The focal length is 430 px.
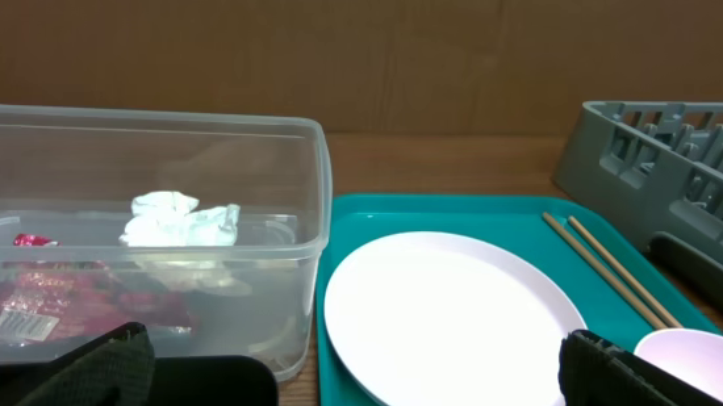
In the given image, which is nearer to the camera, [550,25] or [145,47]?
[145,47]

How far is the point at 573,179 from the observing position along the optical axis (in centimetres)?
51.9

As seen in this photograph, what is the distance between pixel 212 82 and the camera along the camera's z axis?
0.56 meters

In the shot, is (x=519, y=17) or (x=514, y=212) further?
(x=519, y=17)

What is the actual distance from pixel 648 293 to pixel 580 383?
0.34 m

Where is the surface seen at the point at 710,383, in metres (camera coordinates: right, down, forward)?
(0.219, 0.113, 0.269)

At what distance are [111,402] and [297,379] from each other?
207 millimetres

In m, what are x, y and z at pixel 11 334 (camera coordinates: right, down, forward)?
(-0.195, 0.073, 0.235)

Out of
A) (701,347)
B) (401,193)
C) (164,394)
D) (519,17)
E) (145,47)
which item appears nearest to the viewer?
(164,394)

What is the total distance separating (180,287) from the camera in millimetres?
223

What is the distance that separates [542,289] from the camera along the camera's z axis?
33.9 centimetres

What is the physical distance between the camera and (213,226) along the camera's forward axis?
0.30m

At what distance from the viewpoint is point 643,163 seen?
17.23 inches

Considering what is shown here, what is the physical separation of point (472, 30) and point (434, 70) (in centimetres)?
7.1

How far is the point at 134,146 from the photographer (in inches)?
14.19

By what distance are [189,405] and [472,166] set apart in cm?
44.0

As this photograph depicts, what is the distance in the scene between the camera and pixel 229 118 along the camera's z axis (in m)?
0.36

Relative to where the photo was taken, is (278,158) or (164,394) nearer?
(164,394)

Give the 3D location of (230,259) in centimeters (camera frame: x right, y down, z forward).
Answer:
(-6.6, 2.8, 21.4)

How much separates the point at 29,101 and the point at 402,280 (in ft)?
1.79

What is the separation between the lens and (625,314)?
0.35m

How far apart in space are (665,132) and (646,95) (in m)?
0.15

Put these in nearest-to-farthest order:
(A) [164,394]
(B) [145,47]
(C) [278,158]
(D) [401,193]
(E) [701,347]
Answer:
(A) [164,394], (E) [701,347], (C) [278,158], (D) [401,193], (B) [145,47]
